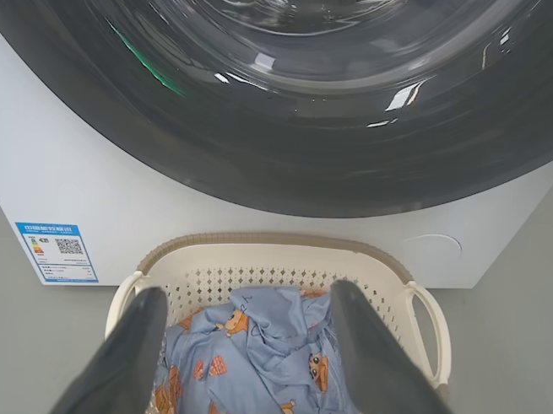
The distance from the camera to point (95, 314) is 49.4 centimeters.
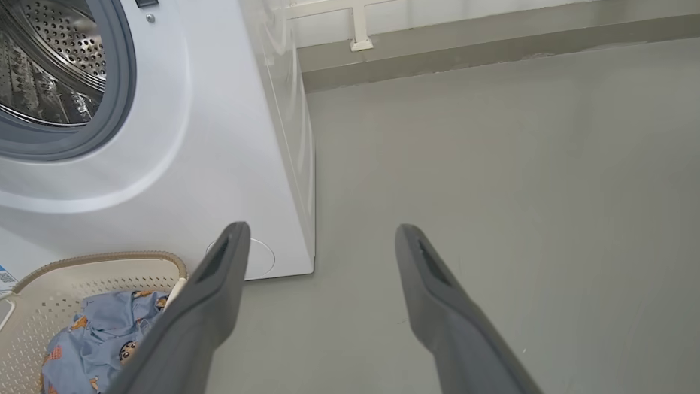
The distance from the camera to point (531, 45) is 103.9 centimeters.
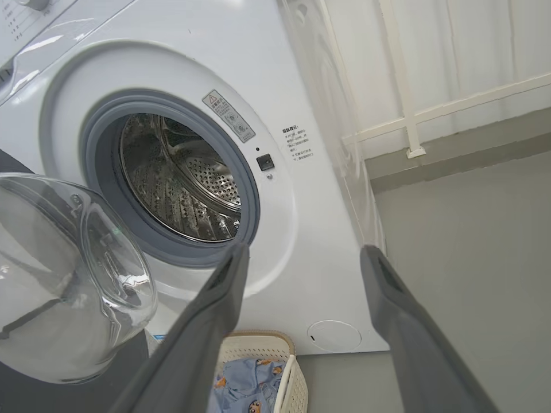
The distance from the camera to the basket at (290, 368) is 42.9 centimeters.
